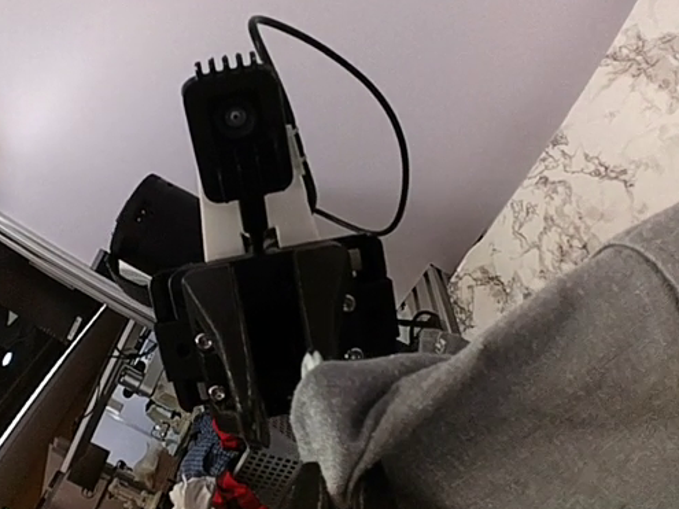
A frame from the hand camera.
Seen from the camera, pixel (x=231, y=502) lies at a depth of 24 inches.
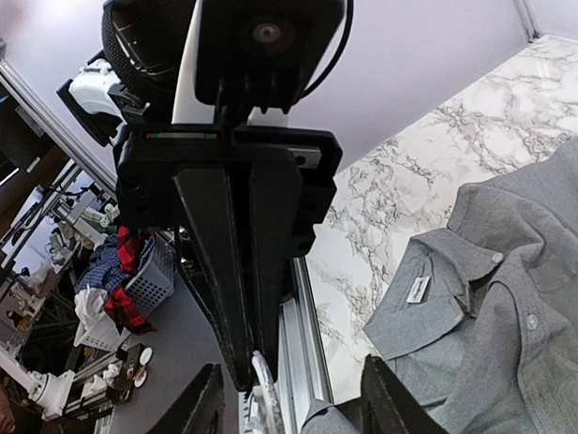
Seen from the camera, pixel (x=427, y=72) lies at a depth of 24 inches.
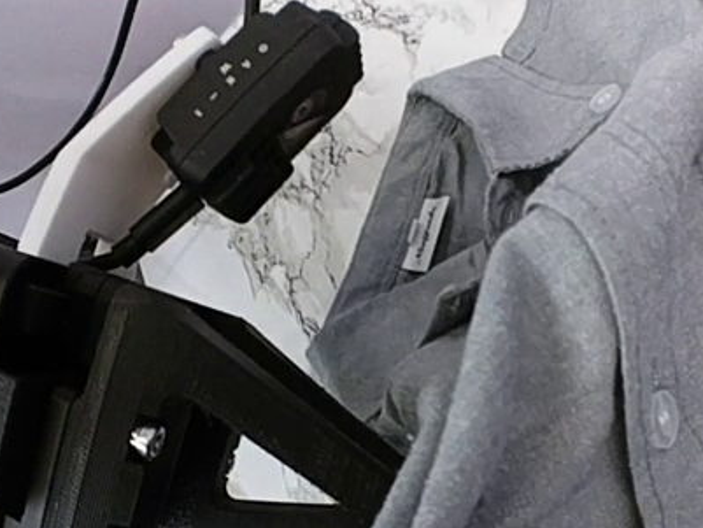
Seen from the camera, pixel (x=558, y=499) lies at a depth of 5 inches.
